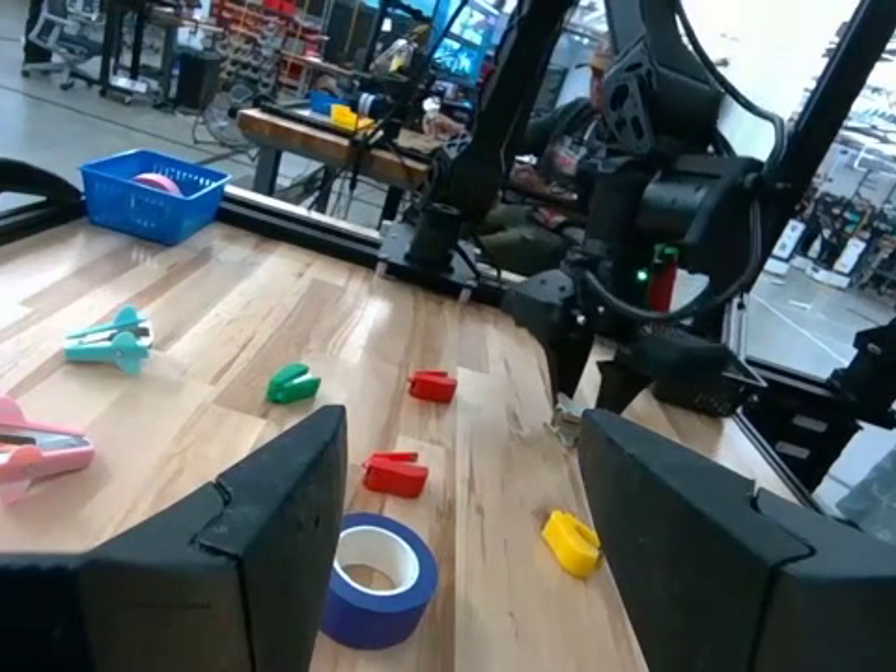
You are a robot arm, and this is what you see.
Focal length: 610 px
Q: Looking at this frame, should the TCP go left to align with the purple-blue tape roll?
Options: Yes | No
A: Yes
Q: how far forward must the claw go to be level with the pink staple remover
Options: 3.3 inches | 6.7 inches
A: 6.7 inches
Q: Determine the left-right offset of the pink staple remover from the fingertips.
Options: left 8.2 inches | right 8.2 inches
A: left 8.2 inches
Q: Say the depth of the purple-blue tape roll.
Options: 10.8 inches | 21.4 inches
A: 10.8 inches
